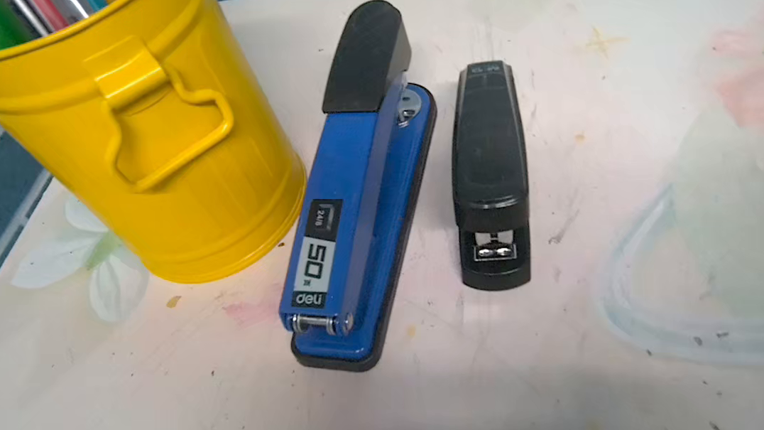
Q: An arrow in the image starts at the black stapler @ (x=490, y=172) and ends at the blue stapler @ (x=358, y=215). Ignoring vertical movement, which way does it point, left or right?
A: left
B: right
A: A
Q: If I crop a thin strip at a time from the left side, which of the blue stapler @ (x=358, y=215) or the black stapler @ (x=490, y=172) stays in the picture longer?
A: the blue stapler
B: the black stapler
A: B
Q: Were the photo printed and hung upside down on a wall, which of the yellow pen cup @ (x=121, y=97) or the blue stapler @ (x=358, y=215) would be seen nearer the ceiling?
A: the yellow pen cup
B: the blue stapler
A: B
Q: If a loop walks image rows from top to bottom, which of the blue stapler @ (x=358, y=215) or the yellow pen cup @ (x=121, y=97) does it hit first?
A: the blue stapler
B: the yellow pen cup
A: B
